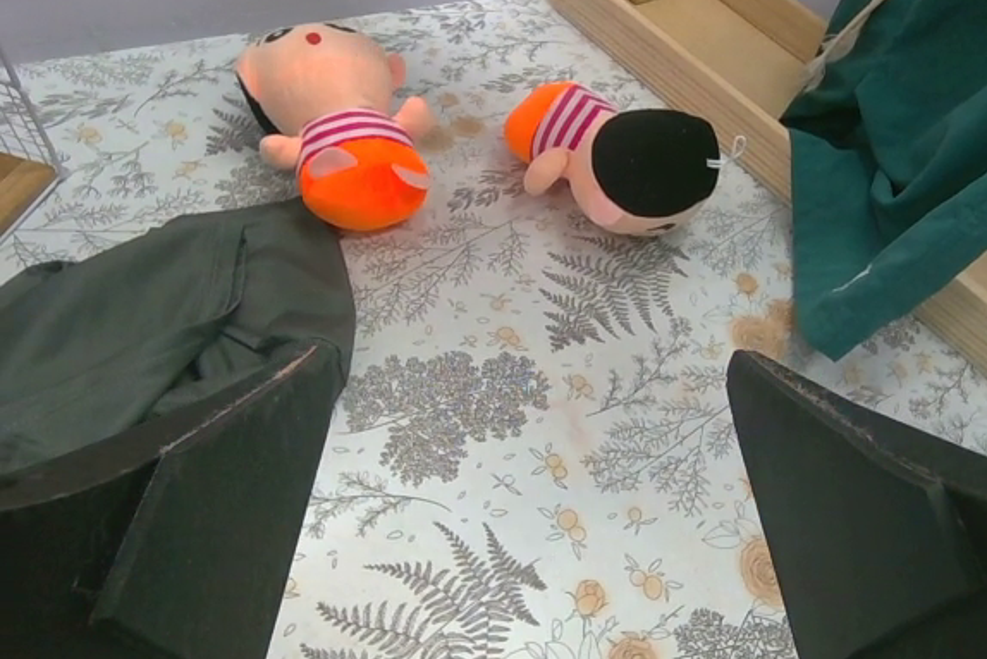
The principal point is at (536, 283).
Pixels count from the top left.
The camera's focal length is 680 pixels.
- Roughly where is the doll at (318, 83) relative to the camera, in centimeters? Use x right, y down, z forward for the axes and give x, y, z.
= -14.8, -13.5, 45.6
